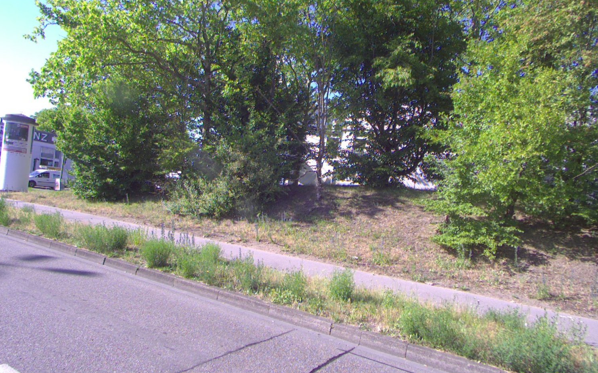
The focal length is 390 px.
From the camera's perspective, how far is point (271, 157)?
15118 millimetres

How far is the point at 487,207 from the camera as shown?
1112 cm

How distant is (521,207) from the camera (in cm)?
1051

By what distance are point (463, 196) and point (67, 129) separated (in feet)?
50.3

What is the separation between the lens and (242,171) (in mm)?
14089

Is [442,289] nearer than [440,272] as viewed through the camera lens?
Yes

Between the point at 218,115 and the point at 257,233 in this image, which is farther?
the point at 218,115

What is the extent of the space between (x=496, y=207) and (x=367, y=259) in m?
3.82

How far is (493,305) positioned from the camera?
7234 mm

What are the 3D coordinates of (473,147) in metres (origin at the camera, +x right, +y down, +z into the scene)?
(4.85, -1.04, 11.13)

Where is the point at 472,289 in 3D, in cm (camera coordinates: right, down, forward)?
(369, 211, 831)

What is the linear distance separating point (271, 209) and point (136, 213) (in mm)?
5261

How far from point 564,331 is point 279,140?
12.5 metres

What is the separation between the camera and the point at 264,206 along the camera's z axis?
46.8 feet

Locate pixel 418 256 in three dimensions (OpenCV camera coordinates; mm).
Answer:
(3052, 1721, 10019)

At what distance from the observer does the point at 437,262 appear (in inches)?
382

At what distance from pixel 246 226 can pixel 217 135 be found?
505cm

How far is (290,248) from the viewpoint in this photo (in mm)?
10813

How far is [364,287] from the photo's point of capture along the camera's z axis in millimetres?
6455

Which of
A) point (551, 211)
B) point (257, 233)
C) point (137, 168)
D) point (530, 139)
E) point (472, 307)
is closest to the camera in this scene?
point (472, 307)

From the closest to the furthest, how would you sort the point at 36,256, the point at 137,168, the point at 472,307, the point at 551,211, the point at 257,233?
the point at 472,307 → the point at 36,256 → the point at 551,211 → the point at 257,233 → the point at 137,168

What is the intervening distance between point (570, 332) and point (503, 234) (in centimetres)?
420

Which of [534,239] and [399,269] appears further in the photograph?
[534,239]
